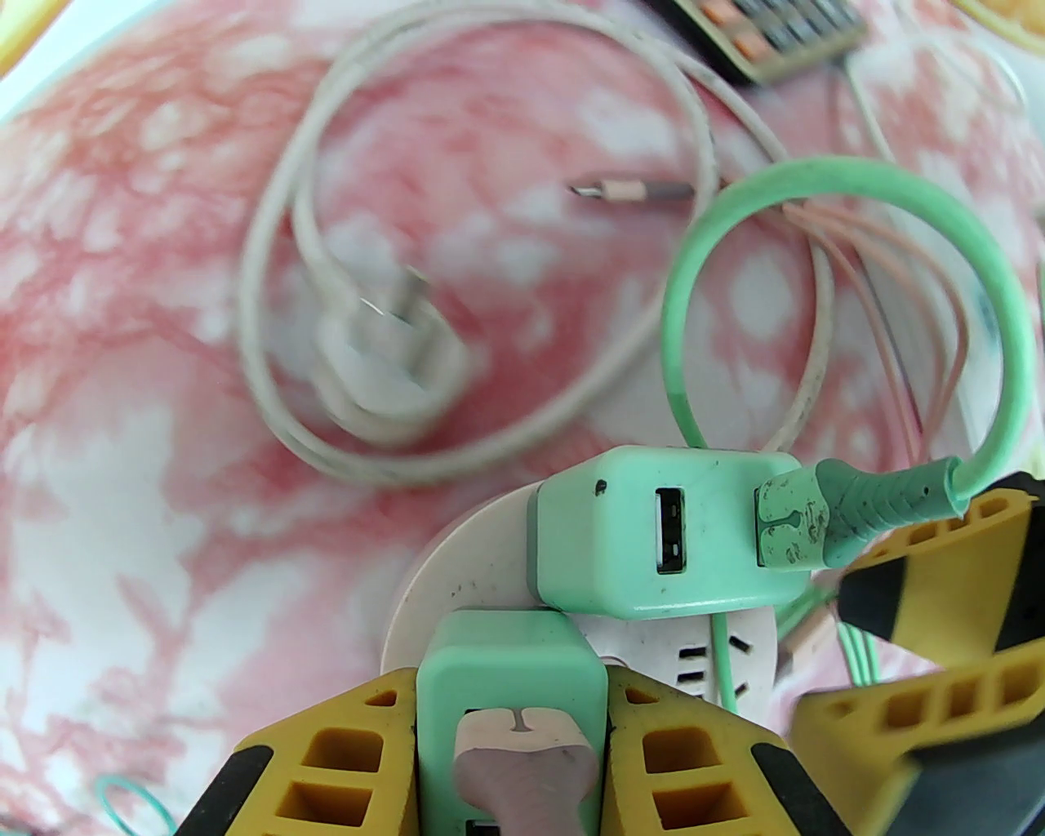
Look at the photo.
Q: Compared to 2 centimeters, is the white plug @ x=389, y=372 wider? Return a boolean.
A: true
